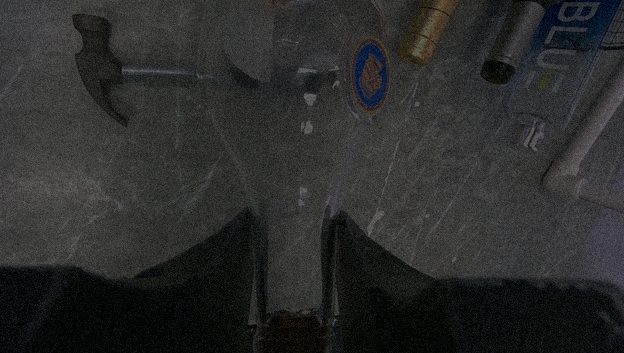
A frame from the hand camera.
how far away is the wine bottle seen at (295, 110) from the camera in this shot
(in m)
0.112 m
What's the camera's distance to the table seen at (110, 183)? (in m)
0.223 m
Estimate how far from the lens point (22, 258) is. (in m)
0.213 m
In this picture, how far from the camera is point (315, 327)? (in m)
0.114 m
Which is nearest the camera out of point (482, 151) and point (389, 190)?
point (389, 190)
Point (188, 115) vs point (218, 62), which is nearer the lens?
point (218, 62)
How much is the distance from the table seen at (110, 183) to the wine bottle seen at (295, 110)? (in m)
0.178 m
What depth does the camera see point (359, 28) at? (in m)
0.115 m
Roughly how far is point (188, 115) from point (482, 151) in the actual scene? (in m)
0.355 m
